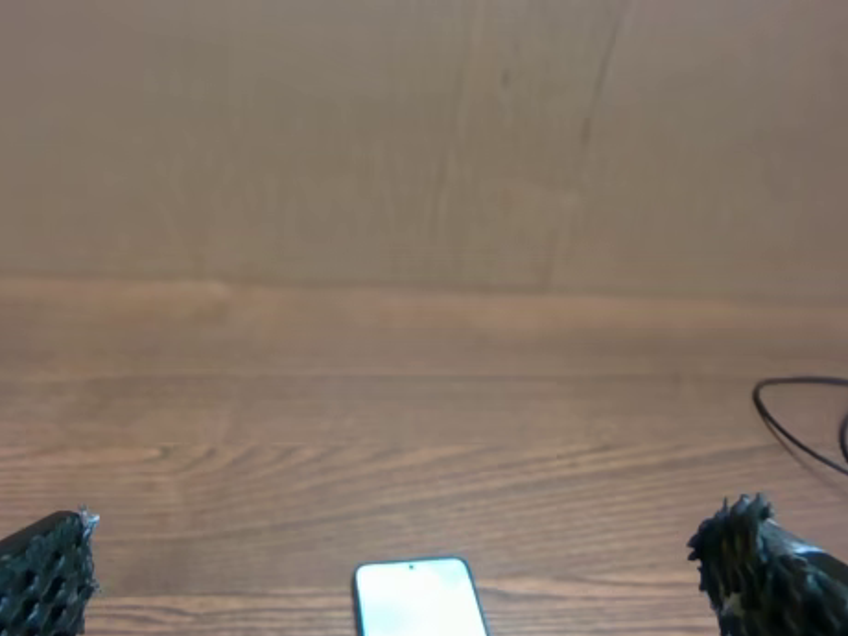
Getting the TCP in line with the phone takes 24 millimeters to the right and 240 millimeters down.
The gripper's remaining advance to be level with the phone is 183 millimeters.
